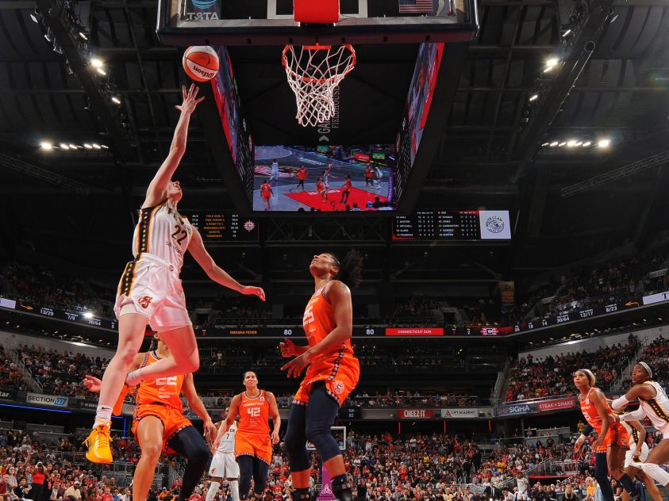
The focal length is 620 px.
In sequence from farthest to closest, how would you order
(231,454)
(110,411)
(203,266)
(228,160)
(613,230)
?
(613,230) > (228,160) > (231,454) > (203,266) > (110,411)

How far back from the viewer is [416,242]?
3083 cm

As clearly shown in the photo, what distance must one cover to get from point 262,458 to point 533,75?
17422 millimetres

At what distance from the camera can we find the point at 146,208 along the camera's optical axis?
4777 mm

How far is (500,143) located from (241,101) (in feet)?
37.6

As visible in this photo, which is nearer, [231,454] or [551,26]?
[231,454]

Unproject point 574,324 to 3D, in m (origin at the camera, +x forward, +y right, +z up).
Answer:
(31.95, 12.20, -3.77)

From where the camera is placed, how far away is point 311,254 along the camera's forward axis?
34386 millimetres

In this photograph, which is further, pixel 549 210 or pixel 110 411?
pixel 549 210

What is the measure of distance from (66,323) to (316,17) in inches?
1096

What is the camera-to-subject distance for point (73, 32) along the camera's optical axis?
1692 centimetres

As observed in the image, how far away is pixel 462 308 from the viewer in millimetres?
36643

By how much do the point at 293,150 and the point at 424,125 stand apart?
7.51m

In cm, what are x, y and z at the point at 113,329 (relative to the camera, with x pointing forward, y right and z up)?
(3302, -1179, -422)

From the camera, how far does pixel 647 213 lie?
1273 inches

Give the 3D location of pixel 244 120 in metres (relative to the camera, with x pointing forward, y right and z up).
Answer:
(20.90, -3.03, 4.37)

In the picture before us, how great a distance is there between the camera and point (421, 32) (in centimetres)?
811

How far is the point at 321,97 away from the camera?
12.5 metres

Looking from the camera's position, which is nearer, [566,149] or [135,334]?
[135,334]

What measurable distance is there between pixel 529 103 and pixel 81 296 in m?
25.6

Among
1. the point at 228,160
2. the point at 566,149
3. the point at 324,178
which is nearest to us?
the point at 228,160

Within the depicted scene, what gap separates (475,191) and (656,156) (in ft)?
26.4

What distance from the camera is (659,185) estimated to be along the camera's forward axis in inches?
1223
